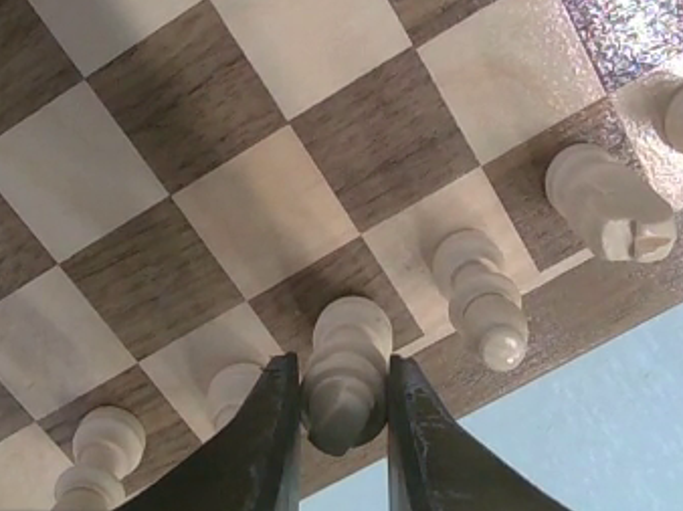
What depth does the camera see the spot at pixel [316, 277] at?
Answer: ~18.1 centimeters
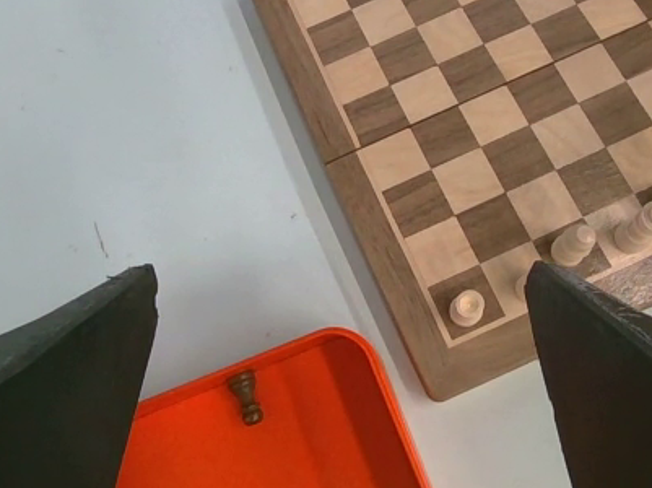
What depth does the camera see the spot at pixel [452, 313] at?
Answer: ~31.5 centimeters
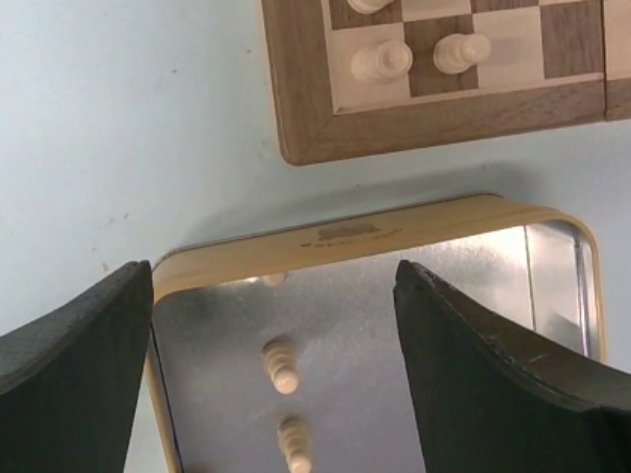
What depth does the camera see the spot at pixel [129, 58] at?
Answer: ~24.2 centimeters
